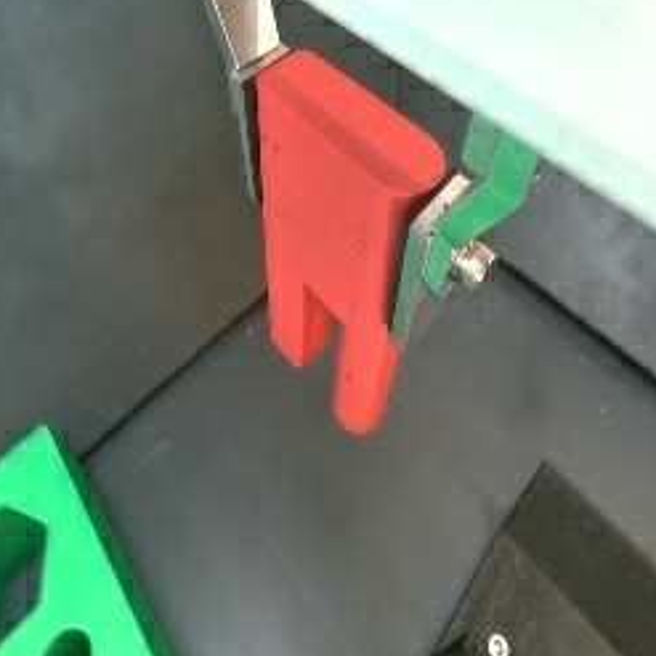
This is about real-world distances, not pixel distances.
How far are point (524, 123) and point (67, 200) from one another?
26.7cm

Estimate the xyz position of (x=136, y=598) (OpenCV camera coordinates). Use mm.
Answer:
(-98, 105, 210)

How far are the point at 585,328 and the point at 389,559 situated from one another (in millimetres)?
211

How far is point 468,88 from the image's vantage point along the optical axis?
77 mm

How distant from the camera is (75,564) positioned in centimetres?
19.3

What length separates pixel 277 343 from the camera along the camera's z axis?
0.649 ft

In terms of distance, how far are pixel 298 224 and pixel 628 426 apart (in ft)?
0.899

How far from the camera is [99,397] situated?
26.5cm

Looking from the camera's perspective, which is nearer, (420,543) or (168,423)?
(420,543)

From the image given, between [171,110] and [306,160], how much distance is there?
7.95 inches

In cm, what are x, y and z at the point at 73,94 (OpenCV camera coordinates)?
(-15.9, -10.9, 25.0)

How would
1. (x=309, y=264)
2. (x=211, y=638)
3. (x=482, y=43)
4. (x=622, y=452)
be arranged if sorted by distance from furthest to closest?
1. (x=622, y=452)
2. (x=211, y=638)
3. (x=309, y=264)
4. (x=482, y=43)

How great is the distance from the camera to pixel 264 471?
0.269 meters

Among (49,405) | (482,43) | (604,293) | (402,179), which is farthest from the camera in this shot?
(604,293)

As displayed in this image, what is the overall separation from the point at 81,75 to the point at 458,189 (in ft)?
0.836

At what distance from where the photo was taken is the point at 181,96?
0.285 metres

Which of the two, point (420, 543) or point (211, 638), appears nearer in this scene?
point (211, 638)

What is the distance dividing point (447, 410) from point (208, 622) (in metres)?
0.181

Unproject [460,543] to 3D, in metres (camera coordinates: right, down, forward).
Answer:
(0.080, 0.097, 0.252)

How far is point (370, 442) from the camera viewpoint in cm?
28.0

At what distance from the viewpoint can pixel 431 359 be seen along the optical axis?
31.1 cm

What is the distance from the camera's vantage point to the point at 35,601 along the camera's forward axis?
0.742 feet

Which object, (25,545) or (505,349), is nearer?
(25,545)
